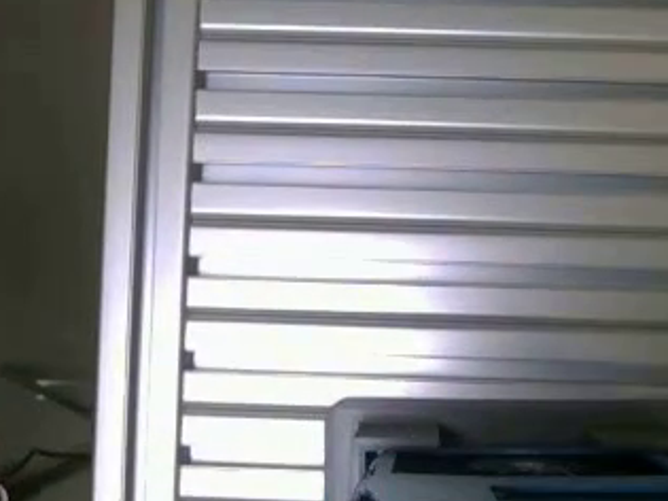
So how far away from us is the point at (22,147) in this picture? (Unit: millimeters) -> Somewhere near 1251 mm.
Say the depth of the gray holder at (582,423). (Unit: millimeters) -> 331 mm, roughly.
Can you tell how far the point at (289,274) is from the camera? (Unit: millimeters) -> Somewhere near 357 mm.
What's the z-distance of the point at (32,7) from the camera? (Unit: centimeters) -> Depth: 127.2 cm.
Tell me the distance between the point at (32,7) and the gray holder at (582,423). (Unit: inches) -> About 45.8 in apart.
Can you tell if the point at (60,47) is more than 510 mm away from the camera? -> Yep
